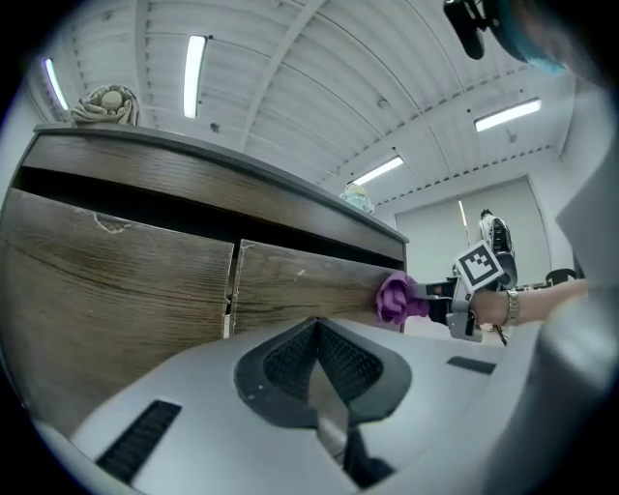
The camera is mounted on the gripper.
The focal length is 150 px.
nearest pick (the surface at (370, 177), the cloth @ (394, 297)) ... The cloth @ (394, 297)
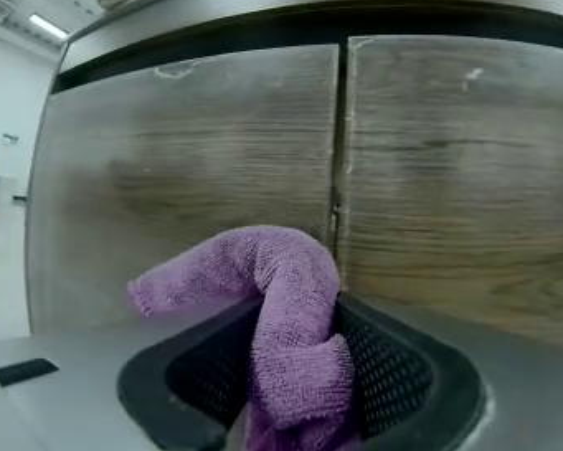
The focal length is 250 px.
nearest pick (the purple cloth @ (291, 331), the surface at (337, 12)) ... The purple cloth @ (291, 331)
